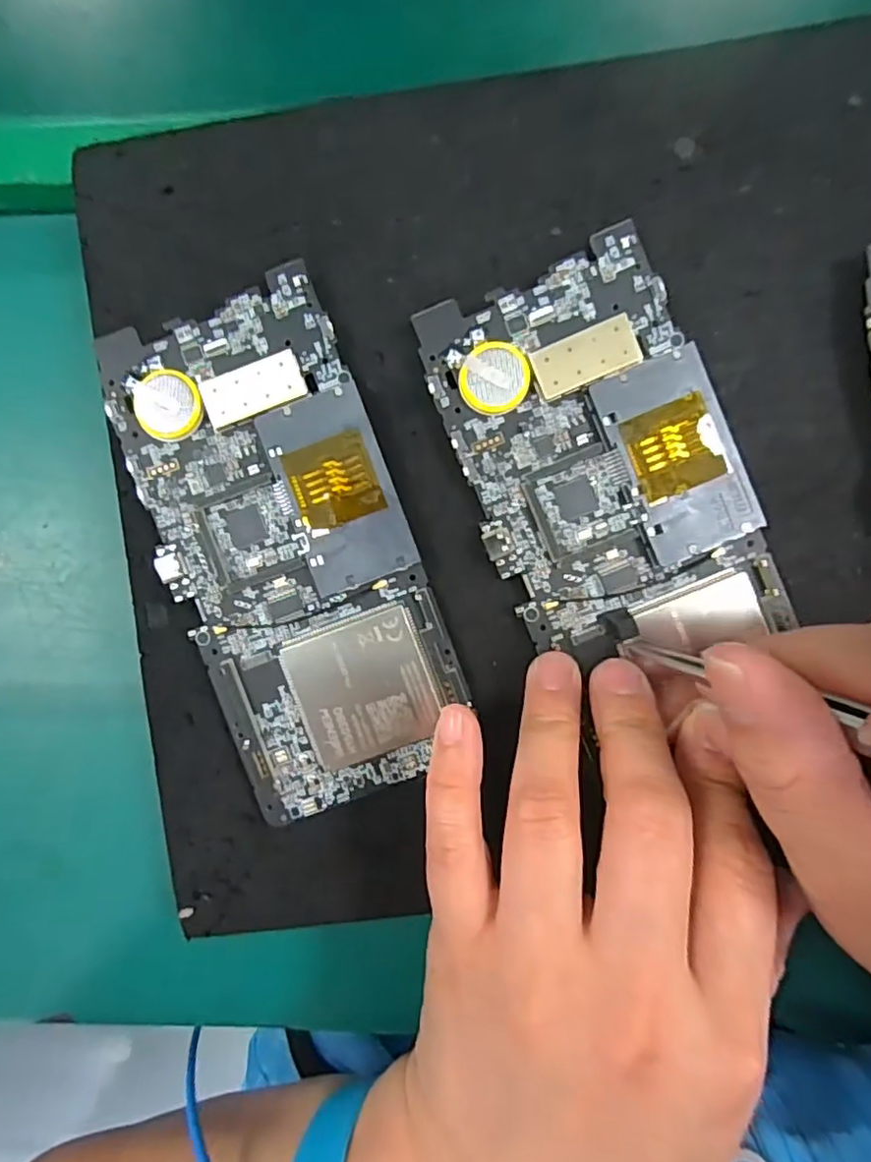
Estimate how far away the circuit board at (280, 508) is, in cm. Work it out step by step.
Edges: (187, 322), (369, 794)
True size: about 15.3 cm
Size in the image = sqrt((369 - 187)^2 + (794 - 322)^2) = 506 px
Focal length: about 620 px
Depth = focal length * true size / size in the image = 620 * 15.3 / 506 = 18.7 cm
